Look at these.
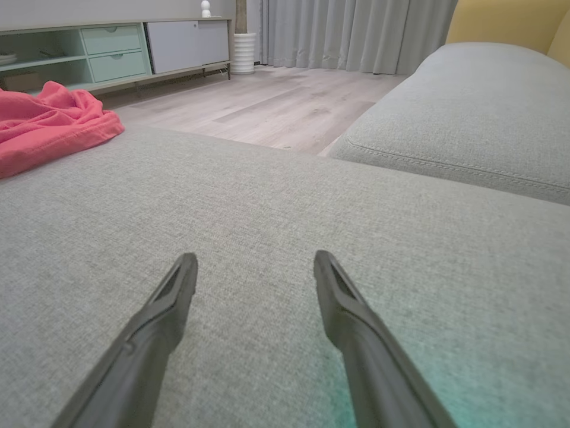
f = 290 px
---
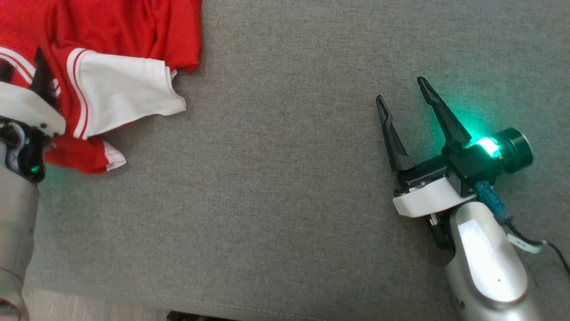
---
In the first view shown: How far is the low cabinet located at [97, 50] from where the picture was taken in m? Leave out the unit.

1.719

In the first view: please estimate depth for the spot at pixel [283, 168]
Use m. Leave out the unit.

0.233

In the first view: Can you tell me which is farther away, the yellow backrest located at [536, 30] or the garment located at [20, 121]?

yellow backrest

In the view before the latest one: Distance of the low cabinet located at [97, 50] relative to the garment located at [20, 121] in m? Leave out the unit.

1.953

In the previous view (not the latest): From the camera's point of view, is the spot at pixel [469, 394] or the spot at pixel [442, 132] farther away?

spot at pixel [442, 132]

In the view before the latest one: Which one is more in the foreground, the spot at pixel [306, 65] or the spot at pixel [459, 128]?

spot at pixel [459, 128]

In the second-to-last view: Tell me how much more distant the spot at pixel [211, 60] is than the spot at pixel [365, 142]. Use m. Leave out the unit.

2.174

